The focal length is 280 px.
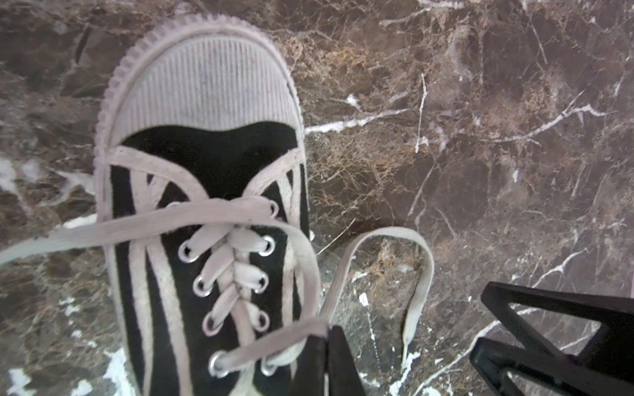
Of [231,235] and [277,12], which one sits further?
[277,12]

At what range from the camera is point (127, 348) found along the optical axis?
122mm

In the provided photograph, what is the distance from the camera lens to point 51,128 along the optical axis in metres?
0.131

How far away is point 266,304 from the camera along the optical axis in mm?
129

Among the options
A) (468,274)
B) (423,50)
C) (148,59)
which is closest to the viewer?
(148,59)

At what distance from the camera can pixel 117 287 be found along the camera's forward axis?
0.388 ft

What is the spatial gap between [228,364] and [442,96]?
0.217 metres

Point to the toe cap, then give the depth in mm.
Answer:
(210, 84), 118 mm

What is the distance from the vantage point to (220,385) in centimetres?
11.0

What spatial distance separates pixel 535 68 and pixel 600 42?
0.394ft

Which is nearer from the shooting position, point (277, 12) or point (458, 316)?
point (277, 12)

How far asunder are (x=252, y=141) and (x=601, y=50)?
408mm

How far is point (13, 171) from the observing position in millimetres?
129

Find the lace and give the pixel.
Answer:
(386, 232)

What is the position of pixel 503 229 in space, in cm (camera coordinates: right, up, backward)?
(18.3, -2.9, -27.7)

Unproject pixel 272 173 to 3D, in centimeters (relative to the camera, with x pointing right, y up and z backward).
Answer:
(-2.0, 1.1, -13.0)

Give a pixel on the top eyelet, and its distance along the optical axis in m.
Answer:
[217,362], 0.110 m

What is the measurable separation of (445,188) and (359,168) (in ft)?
0.287

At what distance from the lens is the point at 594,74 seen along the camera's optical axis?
0.302 m

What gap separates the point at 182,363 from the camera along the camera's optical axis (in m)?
0.111
